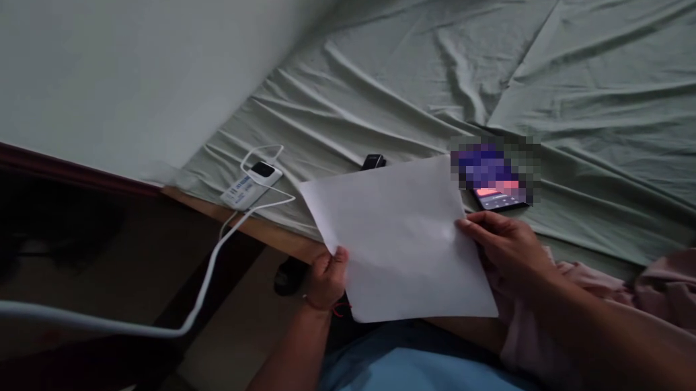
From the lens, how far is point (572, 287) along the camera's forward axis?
0.183 metres

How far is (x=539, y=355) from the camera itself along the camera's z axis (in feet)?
0.659

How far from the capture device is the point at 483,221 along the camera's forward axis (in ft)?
0.870

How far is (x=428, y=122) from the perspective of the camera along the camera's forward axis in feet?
1.460

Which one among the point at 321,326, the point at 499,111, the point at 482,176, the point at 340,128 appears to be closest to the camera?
the point at 321,326

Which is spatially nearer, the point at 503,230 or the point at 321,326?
the point at 503,230

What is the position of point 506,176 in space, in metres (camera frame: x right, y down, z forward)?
(0.260, -0.041, 0.322)

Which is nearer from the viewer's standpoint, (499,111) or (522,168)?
(522,168)

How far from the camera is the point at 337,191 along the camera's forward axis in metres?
0.298

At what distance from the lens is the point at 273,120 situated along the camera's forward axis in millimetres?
628

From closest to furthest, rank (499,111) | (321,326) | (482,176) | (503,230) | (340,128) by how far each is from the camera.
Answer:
1. (503,230)
2. (321,326)
3. (482,176)
4. (499,111)
5. (340,128)

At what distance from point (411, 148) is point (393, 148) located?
0.120 feet

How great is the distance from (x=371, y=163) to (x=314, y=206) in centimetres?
16.9

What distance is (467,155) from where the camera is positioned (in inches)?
14.15

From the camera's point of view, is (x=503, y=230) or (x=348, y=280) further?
(x=348, y=280)

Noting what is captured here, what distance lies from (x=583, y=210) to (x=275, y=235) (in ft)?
1.746

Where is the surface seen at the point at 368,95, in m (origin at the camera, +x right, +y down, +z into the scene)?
(0.055, -0.314, 0.551)

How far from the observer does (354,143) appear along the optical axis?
19.08 inches

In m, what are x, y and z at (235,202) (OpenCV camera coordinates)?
(-0.242, 0.022, 0.496)

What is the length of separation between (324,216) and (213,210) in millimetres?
407

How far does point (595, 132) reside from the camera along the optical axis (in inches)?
12.40

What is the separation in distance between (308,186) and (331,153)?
0.228m

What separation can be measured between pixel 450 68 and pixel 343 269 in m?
0.602
